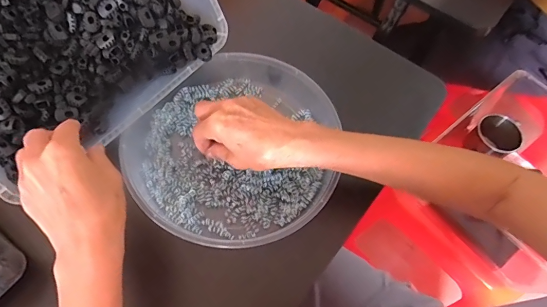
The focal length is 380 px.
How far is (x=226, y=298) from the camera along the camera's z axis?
50.0cm

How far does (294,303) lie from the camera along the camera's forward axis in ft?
1.692

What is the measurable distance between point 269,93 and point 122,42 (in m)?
0.182

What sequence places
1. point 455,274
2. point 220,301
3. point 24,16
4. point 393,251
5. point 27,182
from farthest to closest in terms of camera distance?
point 393,251
point 455,274
point 220,301
point 24,16
point 27,182

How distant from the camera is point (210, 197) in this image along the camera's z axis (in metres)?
0.409

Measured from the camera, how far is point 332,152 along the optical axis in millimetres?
353

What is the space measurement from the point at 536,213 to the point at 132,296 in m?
0.430

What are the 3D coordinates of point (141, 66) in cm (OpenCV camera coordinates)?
(-15.0, -9.9, 43.0)

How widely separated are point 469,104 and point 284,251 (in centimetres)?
88.0

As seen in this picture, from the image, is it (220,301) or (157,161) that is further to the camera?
(220,301)

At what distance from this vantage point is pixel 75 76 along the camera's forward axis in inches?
16.13

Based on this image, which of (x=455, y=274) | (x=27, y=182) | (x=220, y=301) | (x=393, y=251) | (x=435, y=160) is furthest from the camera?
(x=393, y=251)

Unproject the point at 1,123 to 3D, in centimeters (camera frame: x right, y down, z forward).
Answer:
(-25.9, -2.8, 35.9)

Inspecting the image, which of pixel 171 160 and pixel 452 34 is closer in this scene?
pixel 171 160

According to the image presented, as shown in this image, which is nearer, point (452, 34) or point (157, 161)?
point (157, 161)

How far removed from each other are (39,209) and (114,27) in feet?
0.737

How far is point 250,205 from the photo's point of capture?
405 mm

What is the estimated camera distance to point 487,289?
67.4 cm

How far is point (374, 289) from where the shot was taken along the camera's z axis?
21.04 inches

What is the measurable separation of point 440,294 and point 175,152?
3.222ft

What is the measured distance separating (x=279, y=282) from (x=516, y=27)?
30.83 inches

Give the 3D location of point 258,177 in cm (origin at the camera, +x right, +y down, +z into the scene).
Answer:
(-1.7, 2.6, 41.7)

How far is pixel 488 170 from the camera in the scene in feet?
1.136
